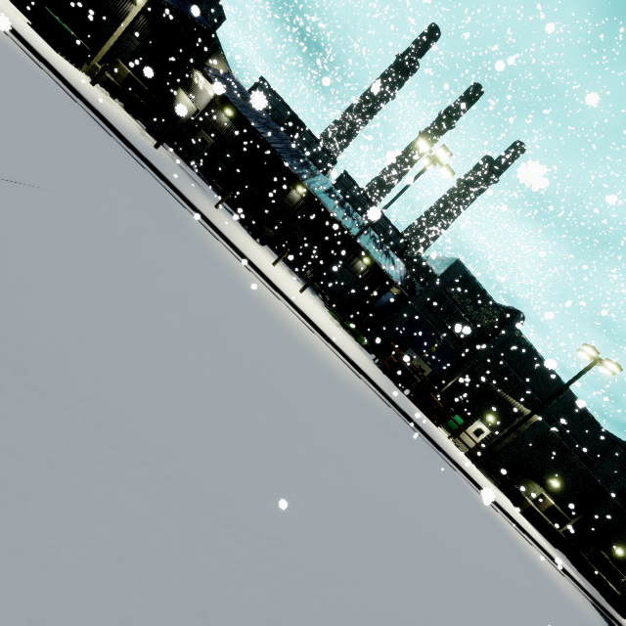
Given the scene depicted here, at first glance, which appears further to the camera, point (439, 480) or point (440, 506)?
point (439, 480)

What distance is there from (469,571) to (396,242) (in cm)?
3220

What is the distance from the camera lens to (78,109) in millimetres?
9977

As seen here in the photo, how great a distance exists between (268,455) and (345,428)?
10.8 feet

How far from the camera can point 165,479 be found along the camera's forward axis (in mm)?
2436

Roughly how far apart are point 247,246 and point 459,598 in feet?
43.3

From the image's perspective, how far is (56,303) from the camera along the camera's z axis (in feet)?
9.66

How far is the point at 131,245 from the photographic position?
5.28 meters

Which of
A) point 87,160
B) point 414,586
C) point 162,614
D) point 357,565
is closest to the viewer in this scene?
point 162,614

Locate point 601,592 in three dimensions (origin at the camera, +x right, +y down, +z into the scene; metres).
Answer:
(18.87, 18.29, 20.50)

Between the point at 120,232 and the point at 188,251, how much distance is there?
7.23ft

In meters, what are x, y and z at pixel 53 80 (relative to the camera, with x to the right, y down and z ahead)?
(-8.46, -7.57, 10.20)

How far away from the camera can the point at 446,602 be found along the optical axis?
447cm

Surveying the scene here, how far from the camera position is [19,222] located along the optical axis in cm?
341

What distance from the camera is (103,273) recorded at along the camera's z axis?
3943 mm

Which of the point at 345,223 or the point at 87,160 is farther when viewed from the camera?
the point at 345,223

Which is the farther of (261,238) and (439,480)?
(261,238)

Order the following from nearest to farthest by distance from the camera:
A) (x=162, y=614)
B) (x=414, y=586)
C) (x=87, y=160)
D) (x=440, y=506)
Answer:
(x=162, y=614) < (x=414, y=586) < (x=87, y=160) < (x=440, y=506)

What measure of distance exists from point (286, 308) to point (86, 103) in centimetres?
983

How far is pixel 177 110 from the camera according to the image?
204 inches

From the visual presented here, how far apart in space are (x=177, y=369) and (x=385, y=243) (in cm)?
3362

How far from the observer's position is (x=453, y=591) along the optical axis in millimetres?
4902

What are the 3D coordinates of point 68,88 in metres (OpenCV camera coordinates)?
(-8.30, -7.63, 10.64)
